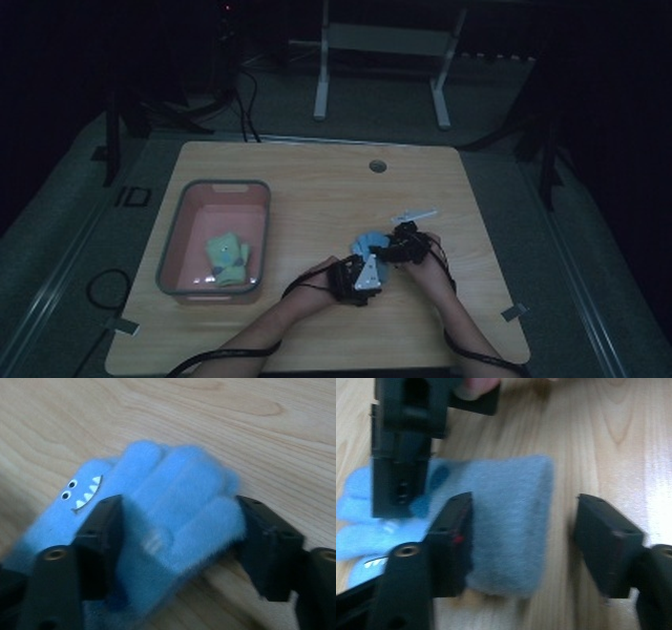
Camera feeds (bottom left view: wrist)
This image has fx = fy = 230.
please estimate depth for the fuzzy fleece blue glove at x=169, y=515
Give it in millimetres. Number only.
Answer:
84
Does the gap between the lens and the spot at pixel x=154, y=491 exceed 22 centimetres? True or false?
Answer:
False.
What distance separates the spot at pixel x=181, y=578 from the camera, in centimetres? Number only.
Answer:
8
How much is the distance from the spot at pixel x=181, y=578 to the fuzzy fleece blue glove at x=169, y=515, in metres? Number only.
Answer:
0.02
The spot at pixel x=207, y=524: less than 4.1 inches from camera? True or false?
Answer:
True.
